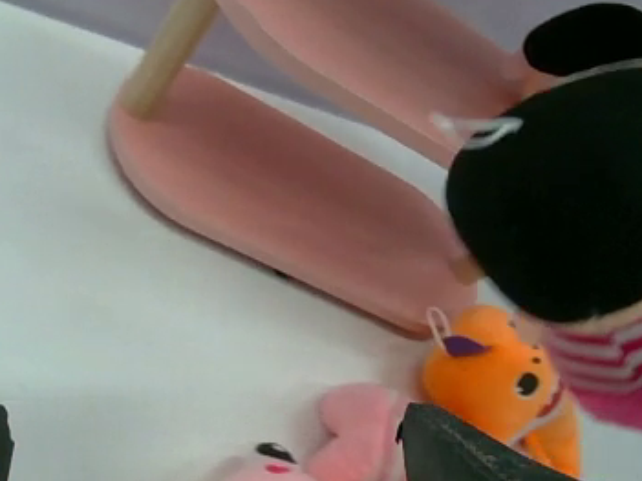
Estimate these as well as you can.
Input: In a left-to-right mirrored copy of this picture, which half holds the black-haired doll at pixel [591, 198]: left or right?
Output: left
Input: Would pushing the black-haired doll toward the gripper mean moving it rightward in the camera's view?
Output: no
